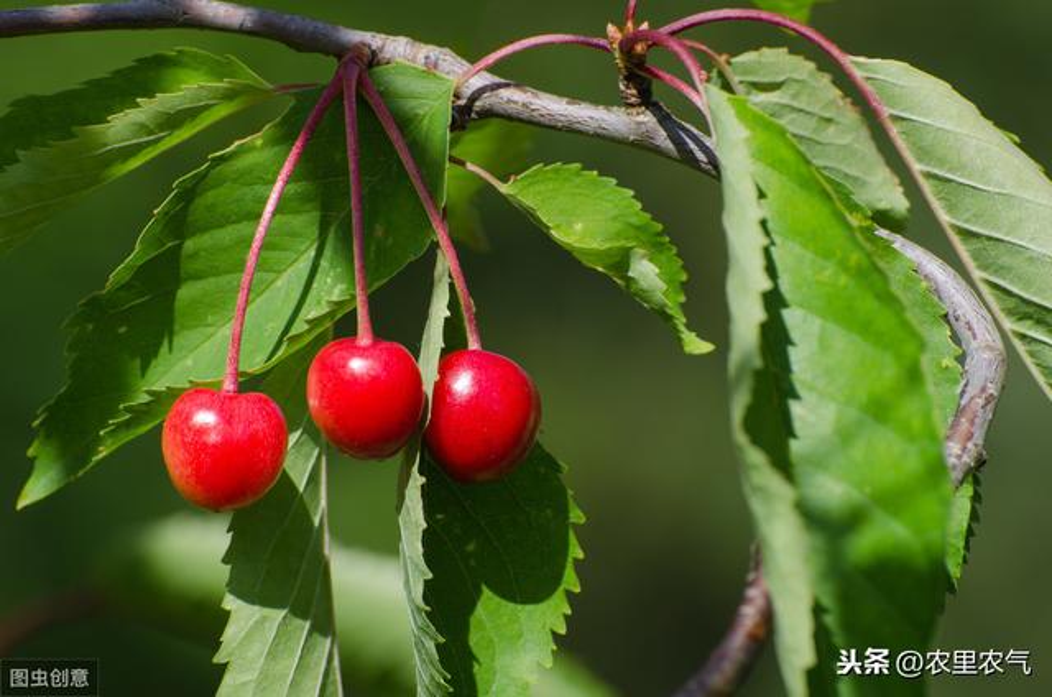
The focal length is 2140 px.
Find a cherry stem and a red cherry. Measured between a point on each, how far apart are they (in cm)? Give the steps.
Cherry stem: at (265, 227), depth: about 30.1 cm
Red cherry: at (482, 415), depth: about 28.8 cm
Gap in the image plane: about 4.0 cm
Depth gap = 30.1 - 28.8 = 1.3 cm
Distance = sqrt(gap in the image plane^2 + depth gap^2) = sqrt(4.0^2 + 1.3^2) = 4.2 cm
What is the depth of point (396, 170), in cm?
31.0
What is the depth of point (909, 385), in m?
0.259
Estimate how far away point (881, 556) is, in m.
0.257
